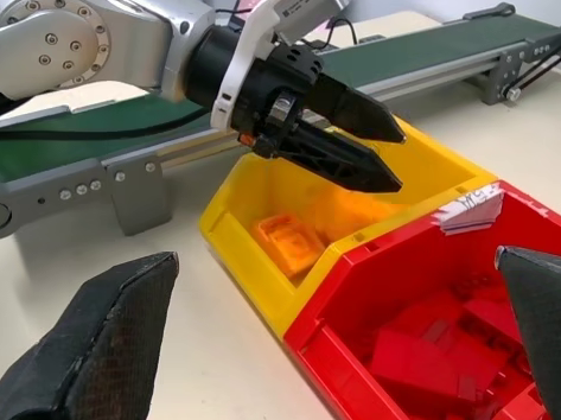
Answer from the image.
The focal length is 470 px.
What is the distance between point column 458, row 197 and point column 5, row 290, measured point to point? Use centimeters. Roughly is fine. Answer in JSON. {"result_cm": 32}
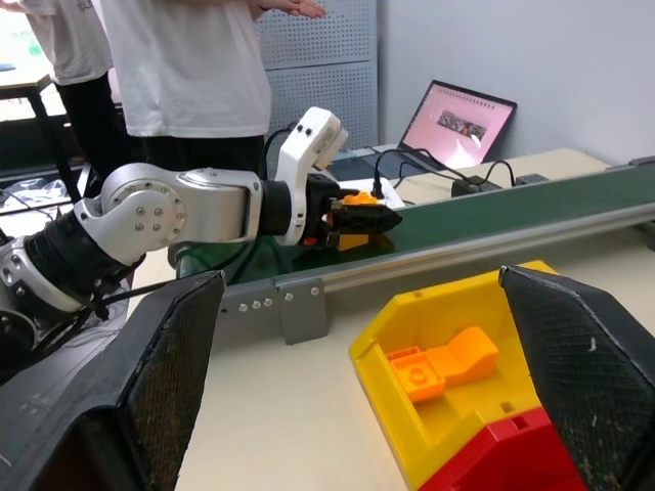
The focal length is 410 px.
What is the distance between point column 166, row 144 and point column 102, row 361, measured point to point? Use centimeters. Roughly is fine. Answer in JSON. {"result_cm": 94}
